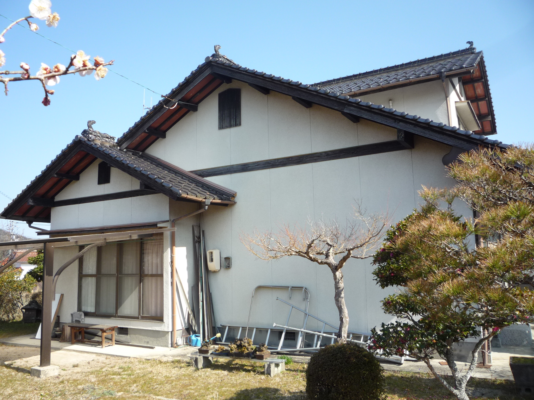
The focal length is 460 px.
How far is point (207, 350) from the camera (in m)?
7.62
